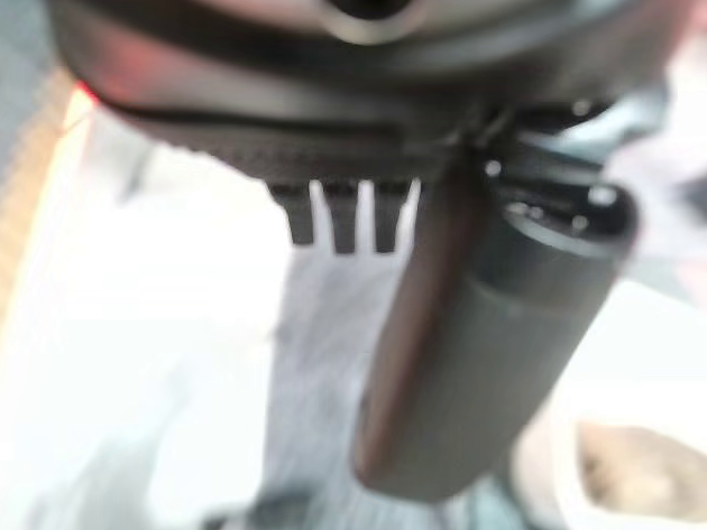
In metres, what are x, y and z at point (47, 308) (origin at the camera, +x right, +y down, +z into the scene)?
(-0.533, 0.077, 0.617)

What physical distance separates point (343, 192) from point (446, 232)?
50mm

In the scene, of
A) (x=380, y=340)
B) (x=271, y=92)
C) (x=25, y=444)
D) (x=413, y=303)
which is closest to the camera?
(x=271, y=92)

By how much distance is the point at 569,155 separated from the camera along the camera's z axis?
5.3 cm

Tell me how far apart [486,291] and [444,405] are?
36 millimetres

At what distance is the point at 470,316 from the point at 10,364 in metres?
0.790

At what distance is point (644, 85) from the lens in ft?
0.158

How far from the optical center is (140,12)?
43mm

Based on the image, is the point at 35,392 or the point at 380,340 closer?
the point at 380,340

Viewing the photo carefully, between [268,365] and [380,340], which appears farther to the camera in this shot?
[268,365]

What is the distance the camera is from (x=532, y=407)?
74mm

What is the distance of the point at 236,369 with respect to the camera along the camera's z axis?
0.641 m

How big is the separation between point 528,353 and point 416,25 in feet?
0.186

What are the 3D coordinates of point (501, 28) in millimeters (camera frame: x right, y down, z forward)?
(18, -28, 40)

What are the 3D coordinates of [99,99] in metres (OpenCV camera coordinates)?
(-0.038, -0.025, 0.054)

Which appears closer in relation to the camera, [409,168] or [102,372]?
[409,168]

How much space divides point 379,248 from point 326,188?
40 mm

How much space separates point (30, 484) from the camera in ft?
1.708

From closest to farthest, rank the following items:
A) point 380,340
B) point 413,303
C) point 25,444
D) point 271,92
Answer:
point 271,92
point 413,303
point 380,340
point 25,444

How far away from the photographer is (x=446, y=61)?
44mm

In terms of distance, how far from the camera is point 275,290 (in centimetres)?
71.4

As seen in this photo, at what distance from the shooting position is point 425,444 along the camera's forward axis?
0.095 meters
